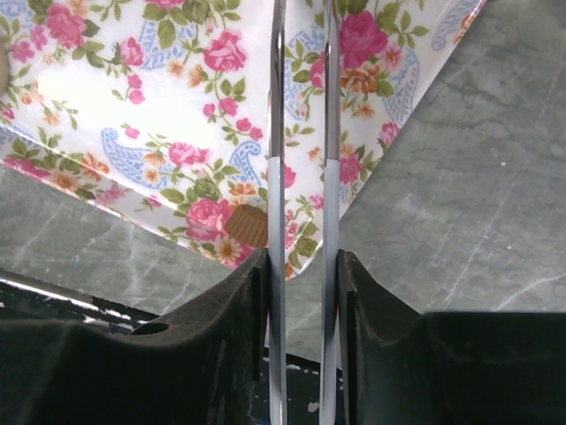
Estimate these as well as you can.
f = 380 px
Q1. The surface at (479, 50) and the surface at (90, 173): which of them is farther from the lens? Answer in a sentence.
A1. That's the surface at (90, 173).

Q2. how far away is the surface at (472, 266) from the camera in this shot
(in centimetres) Answer in a sentence.
A2. That's 23.4 centimeters.

Q3. camera to the surface at (565, 117) distance pls
(in centimetres) Tell me briefly.
A3. Approximately 19.4 centimeters.

